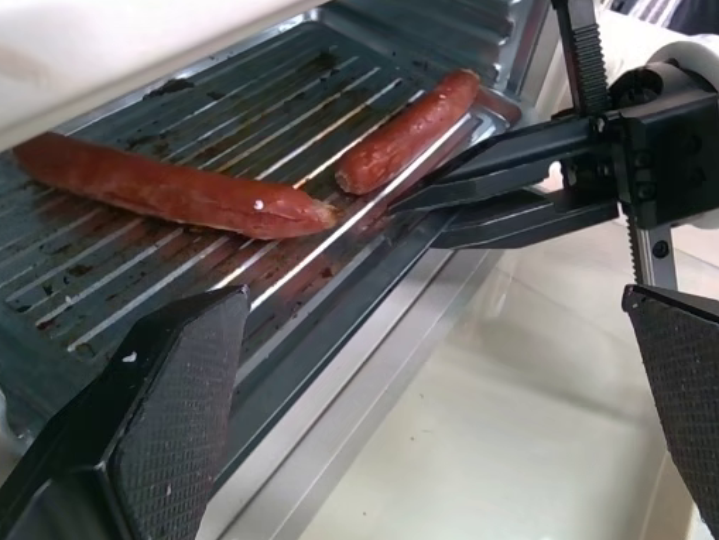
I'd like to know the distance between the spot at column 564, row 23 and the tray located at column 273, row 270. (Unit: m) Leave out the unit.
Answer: 0.128
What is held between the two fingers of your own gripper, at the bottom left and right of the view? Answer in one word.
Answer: Nothing
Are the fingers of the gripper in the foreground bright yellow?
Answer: No, the gripper fingers in the foreground are black.
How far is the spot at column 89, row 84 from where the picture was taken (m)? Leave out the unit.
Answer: 0.057
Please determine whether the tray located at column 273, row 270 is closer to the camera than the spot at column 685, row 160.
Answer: nope
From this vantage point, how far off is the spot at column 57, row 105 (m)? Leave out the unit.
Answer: 0.056
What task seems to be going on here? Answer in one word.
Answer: Cooking
